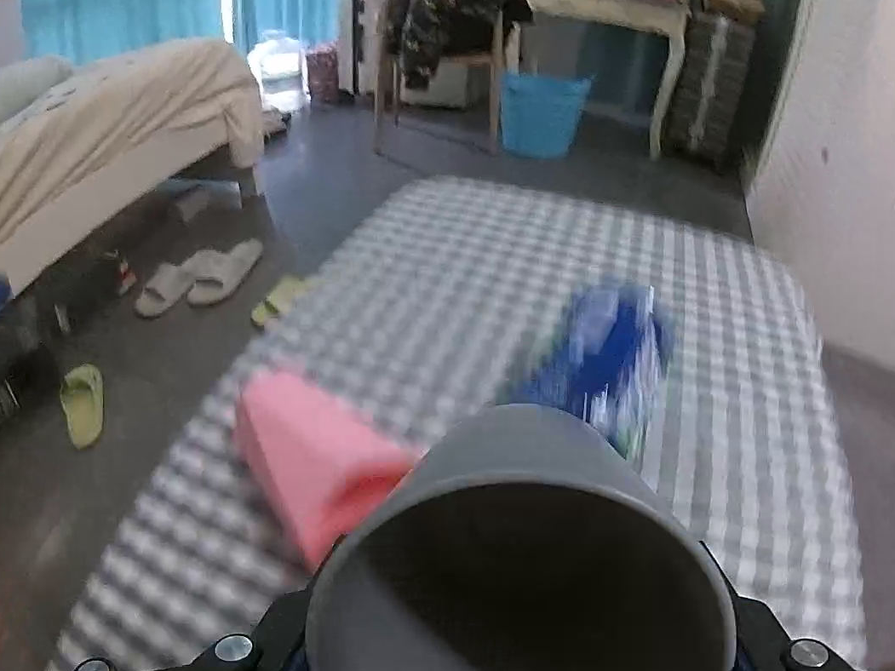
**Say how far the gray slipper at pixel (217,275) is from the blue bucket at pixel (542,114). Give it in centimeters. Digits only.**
129.2

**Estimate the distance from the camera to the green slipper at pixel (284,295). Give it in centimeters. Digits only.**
111.5

